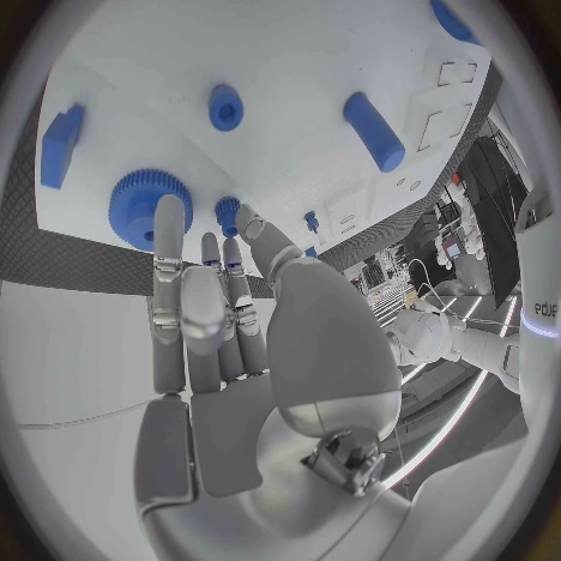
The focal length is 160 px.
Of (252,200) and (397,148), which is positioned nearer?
(397,148)

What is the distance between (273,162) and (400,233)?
0.56 metres

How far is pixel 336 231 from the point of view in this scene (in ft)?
0.82

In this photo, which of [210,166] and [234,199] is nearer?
[210,166]

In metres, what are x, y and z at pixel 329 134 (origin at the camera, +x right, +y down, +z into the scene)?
(0.033, -0.076, 0.087)

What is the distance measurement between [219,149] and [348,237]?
0.29 metres

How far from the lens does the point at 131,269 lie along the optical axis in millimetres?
141

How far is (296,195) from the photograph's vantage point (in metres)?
0.15

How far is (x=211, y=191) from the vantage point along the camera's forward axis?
0.11m

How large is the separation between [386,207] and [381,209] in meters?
0.01

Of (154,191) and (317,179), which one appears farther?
(317,179)

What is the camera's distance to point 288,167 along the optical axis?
0.11 m

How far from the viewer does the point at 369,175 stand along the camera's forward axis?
154 mm

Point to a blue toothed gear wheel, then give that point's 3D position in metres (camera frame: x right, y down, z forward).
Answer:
(148,207), at (-0.081, -0.036, 0.075)

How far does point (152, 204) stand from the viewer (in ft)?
0.25

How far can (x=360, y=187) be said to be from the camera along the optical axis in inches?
6.64

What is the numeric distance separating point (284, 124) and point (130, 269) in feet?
0.66

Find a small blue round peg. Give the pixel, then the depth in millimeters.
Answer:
(227, 108), 46 millimeters

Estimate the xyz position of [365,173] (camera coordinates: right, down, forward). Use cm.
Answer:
(9.4, -9.4, 15.0)
